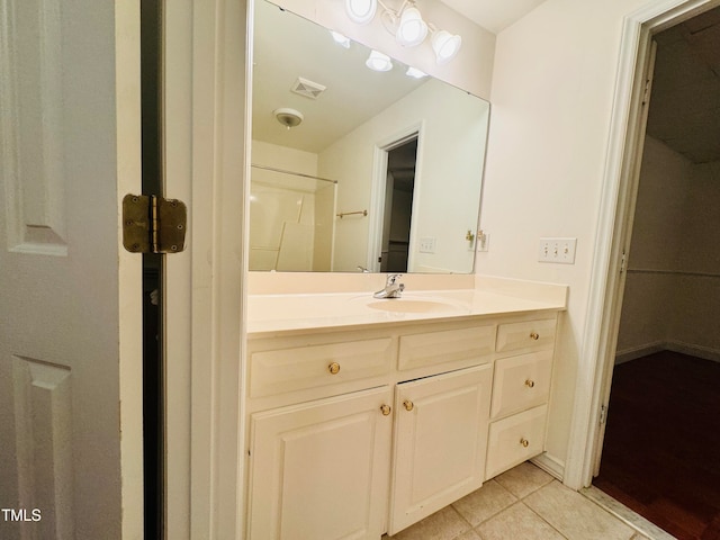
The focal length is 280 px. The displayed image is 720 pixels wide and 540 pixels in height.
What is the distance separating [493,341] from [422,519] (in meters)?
0.65

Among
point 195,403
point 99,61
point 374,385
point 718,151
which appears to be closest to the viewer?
point 99,61

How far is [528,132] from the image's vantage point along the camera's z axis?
1.39 meters

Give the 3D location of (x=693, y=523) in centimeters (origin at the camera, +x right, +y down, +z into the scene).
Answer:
(123, 94, 104)

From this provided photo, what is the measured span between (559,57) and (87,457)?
199 centimetres

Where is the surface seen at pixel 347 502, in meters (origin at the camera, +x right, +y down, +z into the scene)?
(-0.04, 0.64, 0.77)

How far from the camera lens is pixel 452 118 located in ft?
4.96

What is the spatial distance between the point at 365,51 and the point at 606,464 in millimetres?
2210

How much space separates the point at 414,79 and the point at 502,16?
1.83 feet

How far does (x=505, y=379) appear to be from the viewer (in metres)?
1.08

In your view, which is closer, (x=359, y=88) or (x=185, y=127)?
(x=185, y=127)

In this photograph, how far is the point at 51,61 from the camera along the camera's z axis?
14.8 inches

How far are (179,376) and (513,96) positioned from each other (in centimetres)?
182

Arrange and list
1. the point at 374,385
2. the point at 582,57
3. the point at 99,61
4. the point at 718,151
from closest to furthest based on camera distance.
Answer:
the point at 99,61 → the point at 374,385 → the point at 582,57 → the point at 718,151

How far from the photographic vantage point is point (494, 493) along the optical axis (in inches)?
44.8

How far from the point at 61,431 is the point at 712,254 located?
4.74 metres

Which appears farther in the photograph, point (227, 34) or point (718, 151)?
point (718, 151)

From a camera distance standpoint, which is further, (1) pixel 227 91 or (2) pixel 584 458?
(2) pixel 584 458

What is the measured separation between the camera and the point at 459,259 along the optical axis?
1.60 meters

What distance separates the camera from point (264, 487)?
2.17 ft

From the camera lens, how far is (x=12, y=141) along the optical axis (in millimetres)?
402

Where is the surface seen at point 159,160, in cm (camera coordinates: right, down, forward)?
(-30, -16, 41)

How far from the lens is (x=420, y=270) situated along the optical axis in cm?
151
